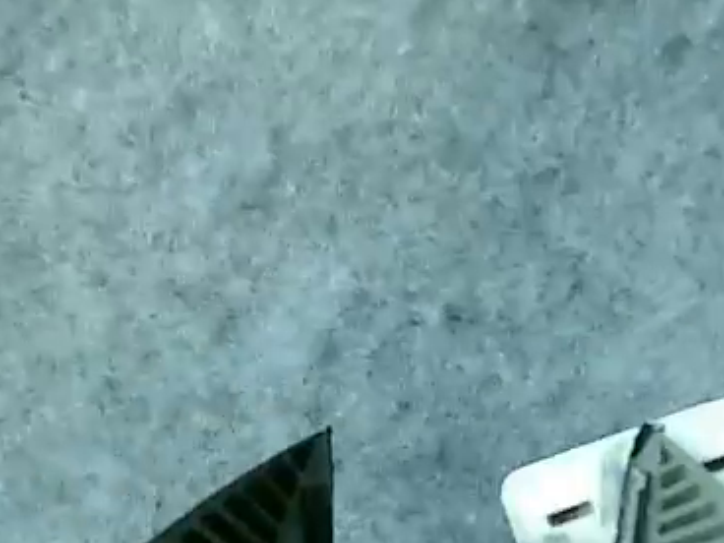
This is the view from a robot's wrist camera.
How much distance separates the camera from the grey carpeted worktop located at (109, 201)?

About 14.2 centimeters

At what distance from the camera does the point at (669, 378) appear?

About 13.6 centimeters

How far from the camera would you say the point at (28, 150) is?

About 14.2 centimeters

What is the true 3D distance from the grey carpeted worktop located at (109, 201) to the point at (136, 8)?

About 2.9 centimeters

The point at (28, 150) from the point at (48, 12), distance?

About 2.1 centimeters

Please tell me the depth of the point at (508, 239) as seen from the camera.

About 13.4 centimeters

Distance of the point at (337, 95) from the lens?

About 13.3 centimeters

